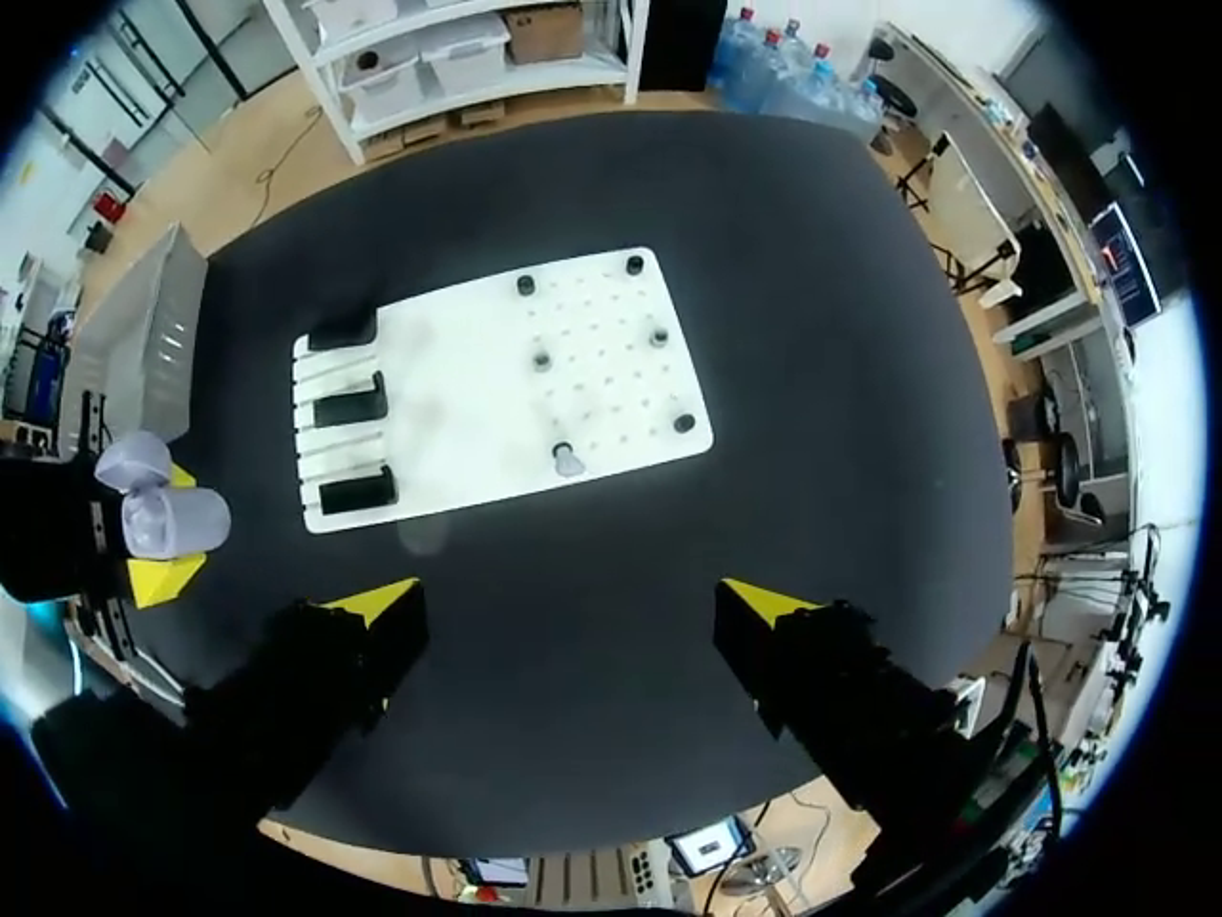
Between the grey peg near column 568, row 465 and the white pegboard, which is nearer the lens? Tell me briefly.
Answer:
the grey peg
